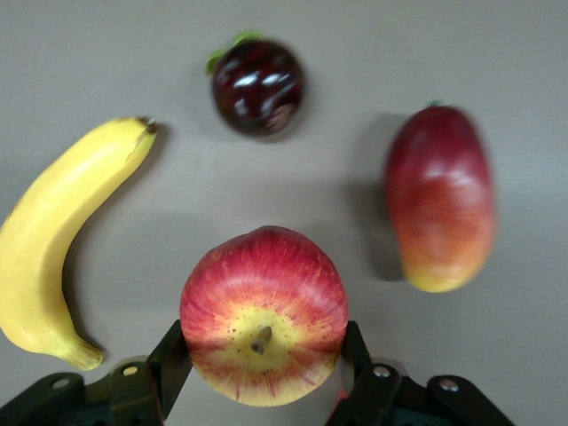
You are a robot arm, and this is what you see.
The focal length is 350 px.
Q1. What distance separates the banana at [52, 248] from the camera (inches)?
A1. roughly 9.1 inches

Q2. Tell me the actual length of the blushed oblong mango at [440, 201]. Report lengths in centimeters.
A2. roughly 11.8 centimeters

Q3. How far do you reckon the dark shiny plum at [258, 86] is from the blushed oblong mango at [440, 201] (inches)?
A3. roughly 5.0 inches

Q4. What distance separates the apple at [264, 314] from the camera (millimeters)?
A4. roughly 130 millimeters

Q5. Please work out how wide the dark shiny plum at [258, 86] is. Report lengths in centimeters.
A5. roughly 5.7 centimeters

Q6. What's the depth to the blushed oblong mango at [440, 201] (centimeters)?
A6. roughly 20.3 centimeters

